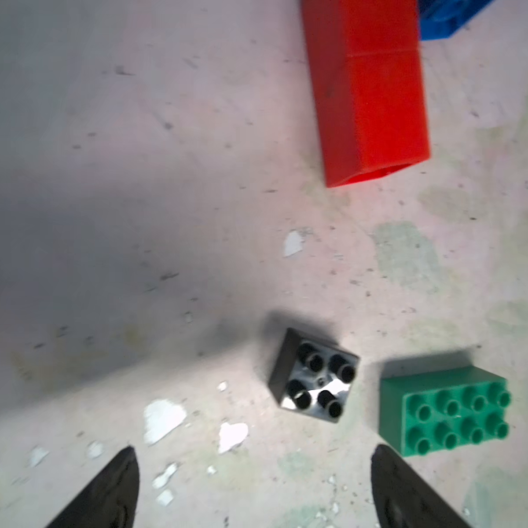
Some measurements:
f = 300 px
Operator: Which direction, left or right, in the camera's frame, would you tell someone to slide the green eight-stud brick seen at [445, 412] so it sits level with the gripper side to side?
[a] right
[b] left
Robot: b
Operator: To approach the green eight-stud brick seen at [445, 412], should a gripper at the image's centre head right or left in the picture?
[a] right
[b] left
Robot: a
